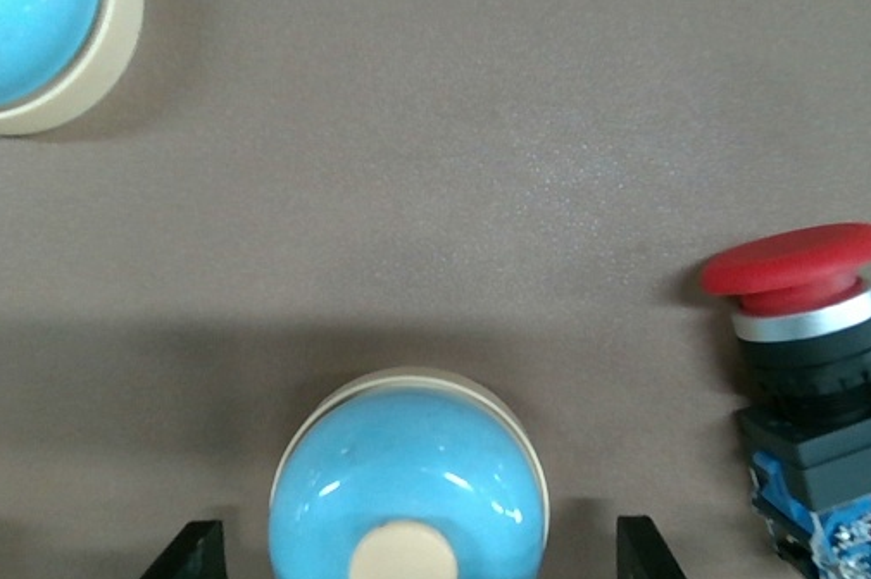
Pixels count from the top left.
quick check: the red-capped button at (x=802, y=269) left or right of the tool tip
right
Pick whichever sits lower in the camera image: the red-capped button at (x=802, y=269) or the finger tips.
the finger tips
